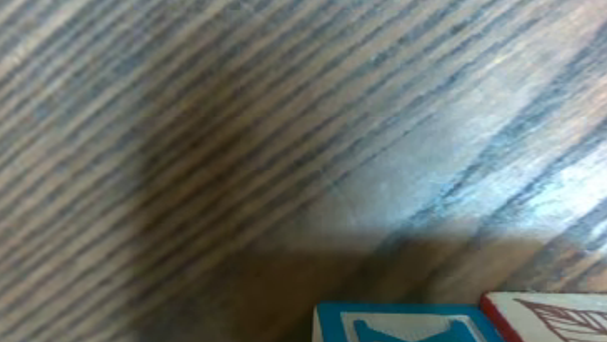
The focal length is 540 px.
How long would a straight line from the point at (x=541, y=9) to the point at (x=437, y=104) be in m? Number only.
0.020
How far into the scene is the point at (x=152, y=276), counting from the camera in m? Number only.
0.095
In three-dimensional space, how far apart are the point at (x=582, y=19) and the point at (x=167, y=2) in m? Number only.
0.063
